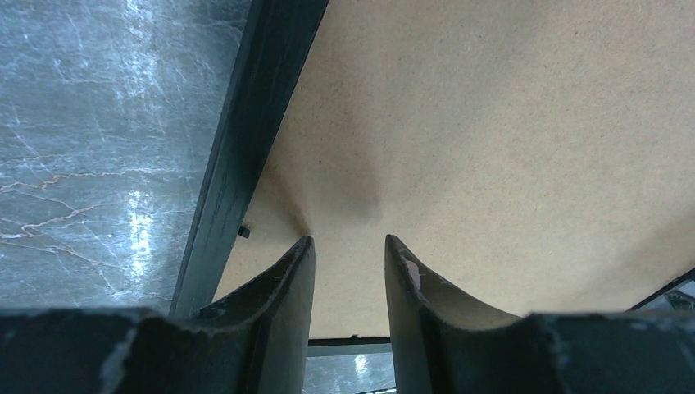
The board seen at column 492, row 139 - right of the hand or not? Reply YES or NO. YES
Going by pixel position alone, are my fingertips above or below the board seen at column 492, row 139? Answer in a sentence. In the image, the fingertips are below the board seen at column 492, row 139.
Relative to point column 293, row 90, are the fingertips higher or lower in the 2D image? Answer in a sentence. In the 2D image, the fingertips appear lower than point column 293, row 90.
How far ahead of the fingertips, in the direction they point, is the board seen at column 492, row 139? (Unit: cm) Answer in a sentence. For the fingertips to be even with the board seen at column 492, row 139, the arm must advance 3.2 centimeters.
